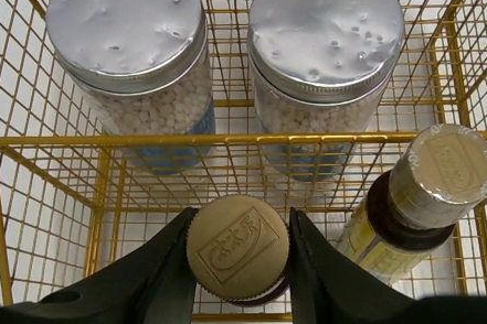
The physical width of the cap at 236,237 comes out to 26 mm.
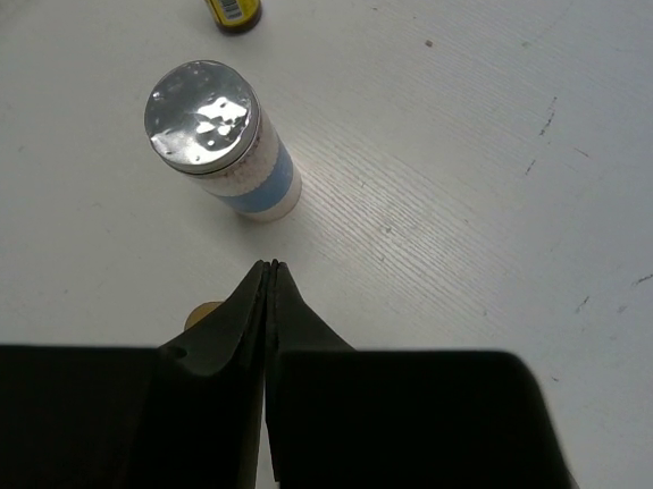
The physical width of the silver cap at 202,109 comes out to 56 mm.
